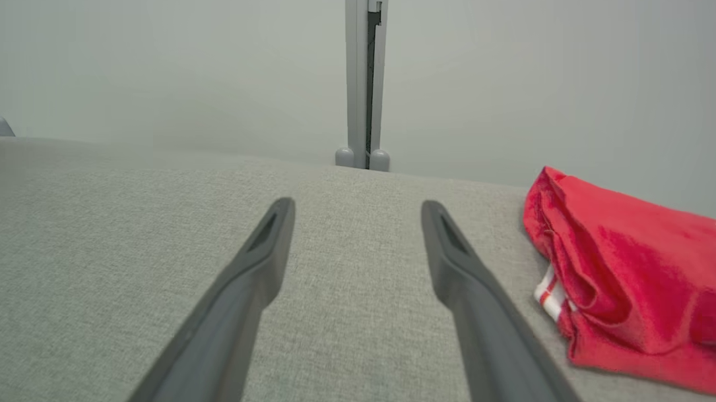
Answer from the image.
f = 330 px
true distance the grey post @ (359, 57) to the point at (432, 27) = 125 millimeters.
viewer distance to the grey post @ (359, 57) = 532 millimeters.
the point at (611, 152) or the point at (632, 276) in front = The point at (632, 276).
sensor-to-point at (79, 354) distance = 169 millimeters.
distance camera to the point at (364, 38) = 514 millimeters.
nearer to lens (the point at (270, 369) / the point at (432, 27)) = The point at (270, 369).
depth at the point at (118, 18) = 575 millimeters.
